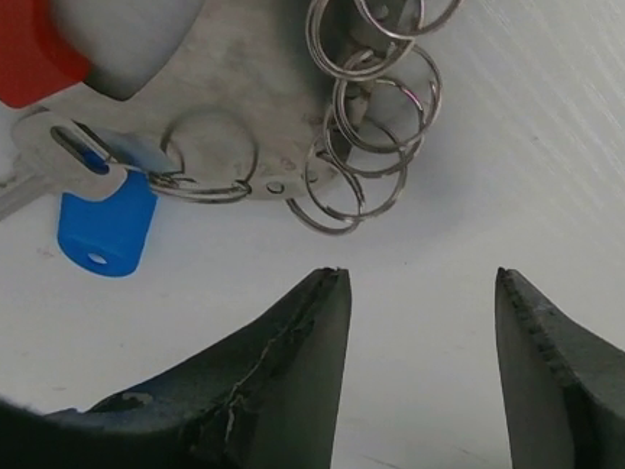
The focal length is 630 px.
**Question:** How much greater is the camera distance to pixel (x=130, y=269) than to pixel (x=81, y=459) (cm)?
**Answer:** Estimated 15.0 centimetres.

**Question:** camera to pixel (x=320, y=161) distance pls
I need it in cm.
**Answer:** I'd estimate 15.4 centimetres.

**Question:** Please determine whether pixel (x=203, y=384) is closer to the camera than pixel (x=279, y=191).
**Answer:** yep

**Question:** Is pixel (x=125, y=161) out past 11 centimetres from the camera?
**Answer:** yep

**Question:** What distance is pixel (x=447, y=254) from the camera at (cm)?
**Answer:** Estimated at 18.2 centimetres.

